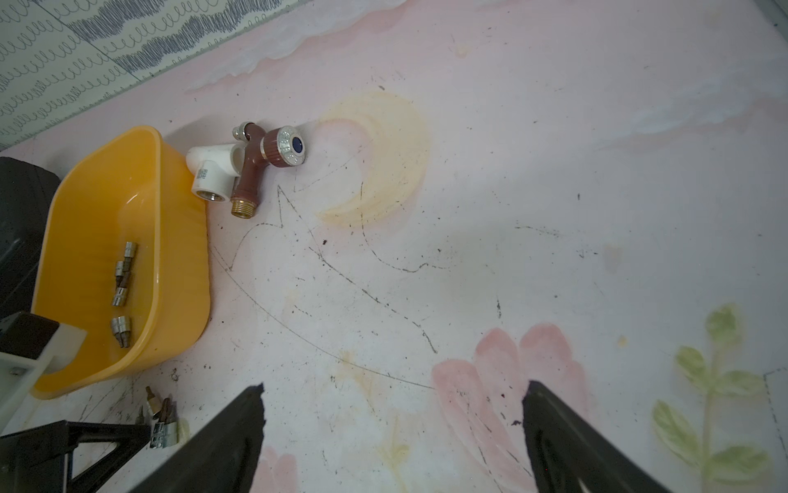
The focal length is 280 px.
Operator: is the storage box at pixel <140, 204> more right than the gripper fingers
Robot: no
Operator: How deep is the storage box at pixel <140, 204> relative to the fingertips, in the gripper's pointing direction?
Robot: Close to 28.5 cm.
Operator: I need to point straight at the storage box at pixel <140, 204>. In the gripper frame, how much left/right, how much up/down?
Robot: The gripper should go 33.8 cm left and 3.7 cm down.
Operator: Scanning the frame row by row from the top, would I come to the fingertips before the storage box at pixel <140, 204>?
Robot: No.
